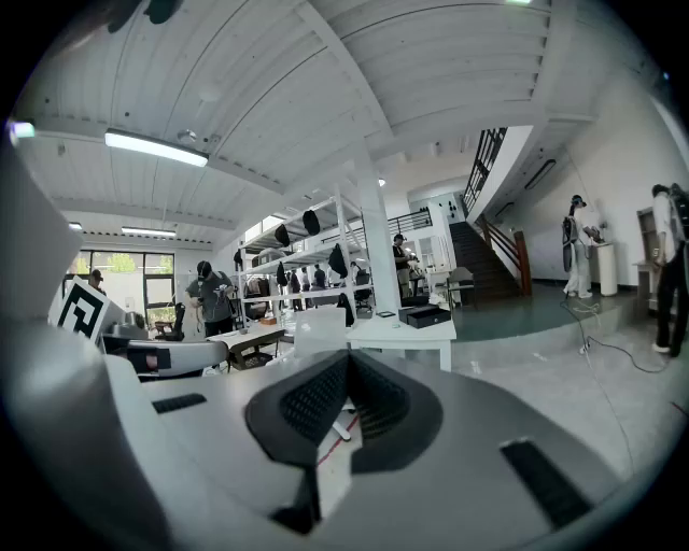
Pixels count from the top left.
I want the depth gap: how far behind the desk seen at (x=406, y=336) is the spot at pixel (x=317, y=225), in cm? 71 cm
Work out how far the spot at pixel (x=371, y=165) is from the camera's viewpoint. Report lengths in cm. 172 cm
Is the gap between the camera and the spot at pixel (x=387, y=133) smaller than 260 cm? (Y/N) Y
